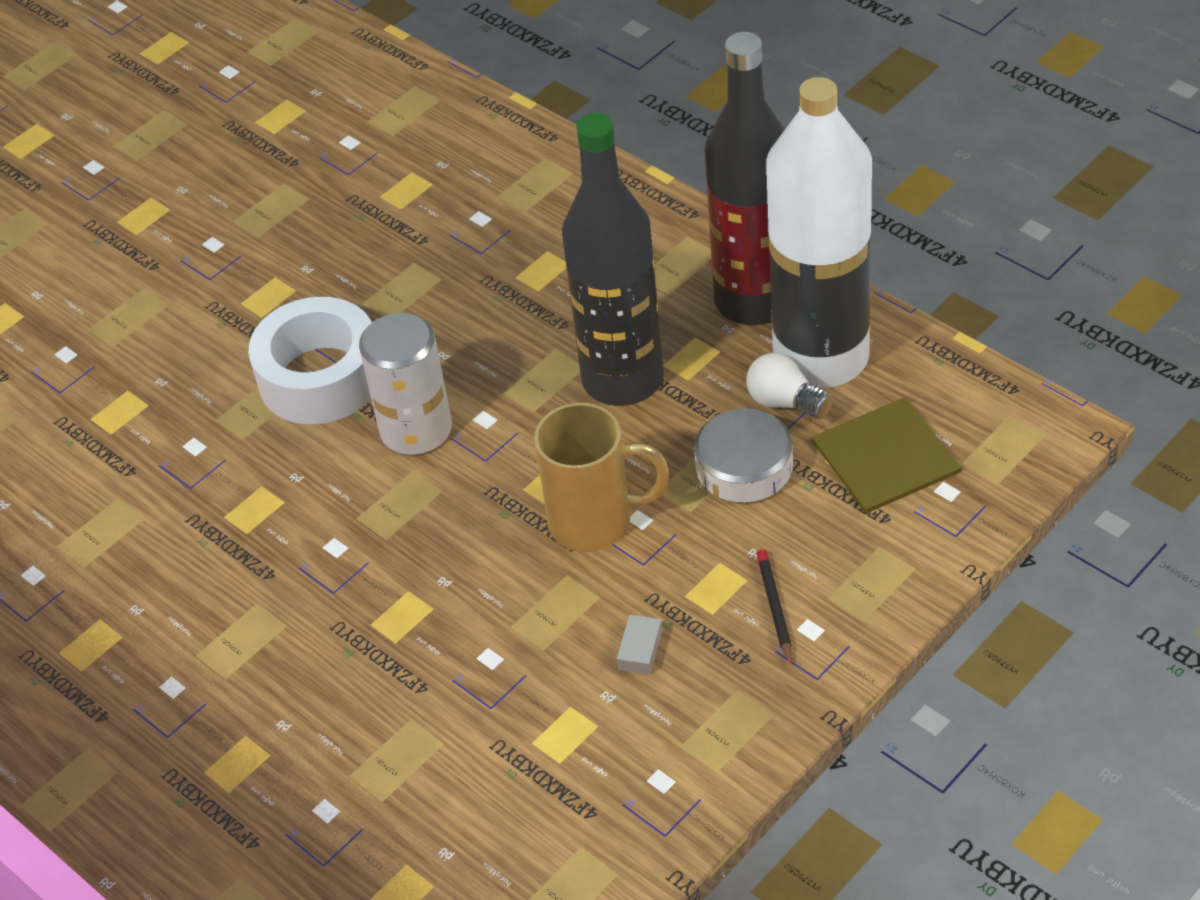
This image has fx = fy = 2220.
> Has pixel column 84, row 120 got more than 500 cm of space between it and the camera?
no
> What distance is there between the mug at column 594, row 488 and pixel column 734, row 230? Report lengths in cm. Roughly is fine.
approximately 29 cm
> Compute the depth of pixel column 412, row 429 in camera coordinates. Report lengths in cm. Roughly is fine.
approximately 196 cm
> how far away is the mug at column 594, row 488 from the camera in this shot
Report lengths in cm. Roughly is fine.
approximately 184 cm
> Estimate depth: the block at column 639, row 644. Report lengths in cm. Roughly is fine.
approximately 181 cm
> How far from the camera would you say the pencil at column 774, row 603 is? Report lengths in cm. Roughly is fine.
approximately 184 cm
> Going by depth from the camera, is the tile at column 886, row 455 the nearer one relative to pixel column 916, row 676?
yes
